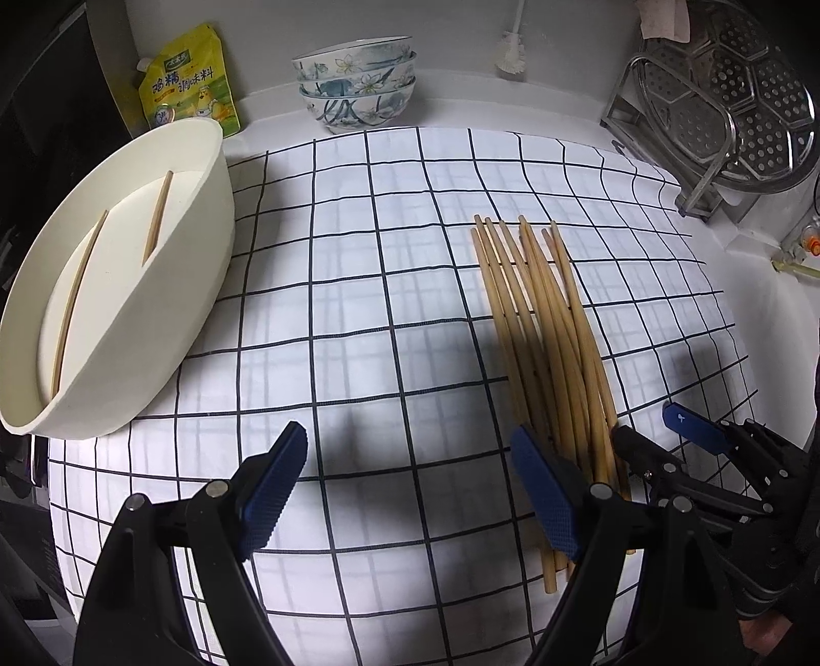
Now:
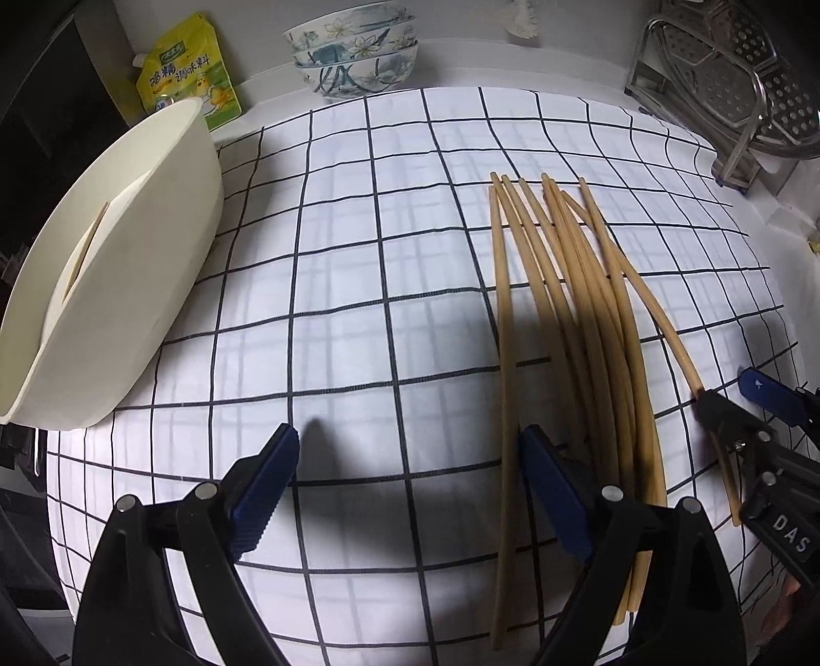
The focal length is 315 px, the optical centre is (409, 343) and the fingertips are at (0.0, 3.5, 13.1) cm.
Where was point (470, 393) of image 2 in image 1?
[461, 402]
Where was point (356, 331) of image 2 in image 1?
[368, 352]
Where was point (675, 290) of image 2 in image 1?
[627, 317]
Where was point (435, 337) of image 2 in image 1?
[432, 359]
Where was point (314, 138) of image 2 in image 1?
[318, 168]
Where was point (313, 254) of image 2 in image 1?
[326, 283]
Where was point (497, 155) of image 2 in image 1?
[481, 197]
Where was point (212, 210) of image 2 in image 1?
[230, 234]
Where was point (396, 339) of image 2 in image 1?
[401, 359]
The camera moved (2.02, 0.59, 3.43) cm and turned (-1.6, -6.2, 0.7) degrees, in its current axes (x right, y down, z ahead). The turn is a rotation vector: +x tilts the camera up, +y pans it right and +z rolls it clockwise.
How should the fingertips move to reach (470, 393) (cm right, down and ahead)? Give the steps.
In image 1: (461, 402)
Lens distortion: small
With the camera's turn undone = (461, 402) rotated by (1.6, 6.2, -0.7) degrees = (497, 393)
Parallax in x = 497 - 470 = 27 px
Pixels from centre = 497 - 409 = 88 px
Depth = (focal length * move right - pixels from centre * move ahead) / parallax = (315 * 2.02 - 88 * 3.43) / 27 = (636.3 - 301.84) / 27 = 334.46 / 27 = 12.4 cm
Right of the camera = (x - centre x) * depth / focal length = (470 - 409) * 12.4 / 315 = 2.4 cm
Down from the camera = (y - centre y) * depth / focal length = (393 - 343) * 12.4 / 315 = 2.0 cm
Offset = (right, down, depth) - fingertips = (2.4, 2.0, 12.4) - (0.0, 3.5, 13.1) = (2.4, -1.5, -0.7) cm
Between the fingers? maybe
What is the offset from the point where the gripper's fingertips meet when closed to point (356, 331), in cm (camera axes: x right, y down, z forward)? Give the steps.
In image 1: (368, 352)
Lens distortion: small
With the camera's turn undone = (368, 352) rotated by (1.6, 6.2, -0.7) degrees = (402, 343)
Parallax in x = 402 - 356 = 46 px
Pixels from centre = 402 - 409 = -7 px
Depth = (focal length * move right - pixels from centre * move ahead) / parallax = (315 * 2.02 - (-7) * 3.43) / 46 = (636.3 - (-24.01)) / 46 = 660.31 / 46 = 14.4 cm
Right of the camera = (x - centre x) * depth / focal length = (356 - 409) * 14.4 / 315 = -2.4 cm
Down from the camera = (y - centre y) * depth / focal length = (331 - 343) * 14.4 / 315 = -0.5 cm
Offset = (right, down, depth) - fingertips = (-2.4, -0.5, 14.4) - (0.0, 3.5, 13.1) = (-2.4, -4.0, 1.3) cm
Between the fingers? no
